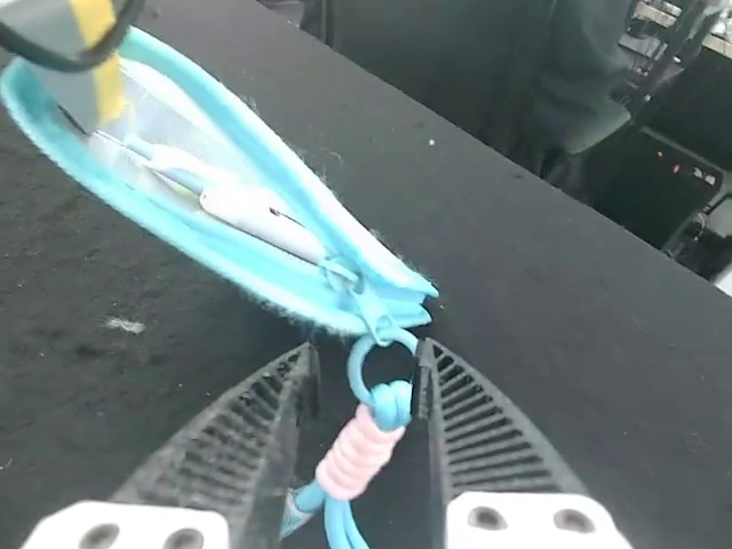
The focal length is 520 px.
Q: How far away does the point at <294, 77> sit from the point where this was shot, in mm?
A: 450
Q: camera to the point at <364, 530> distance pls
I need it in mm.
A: 219
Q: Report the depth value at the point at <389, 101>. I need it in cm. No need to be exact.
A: 46
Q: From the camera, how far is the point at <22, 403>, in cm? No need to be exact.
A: 22
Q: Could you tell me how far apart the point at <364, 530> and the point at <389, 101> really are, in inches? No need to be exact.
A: 14
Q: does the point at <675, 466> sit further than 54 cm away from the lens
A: no
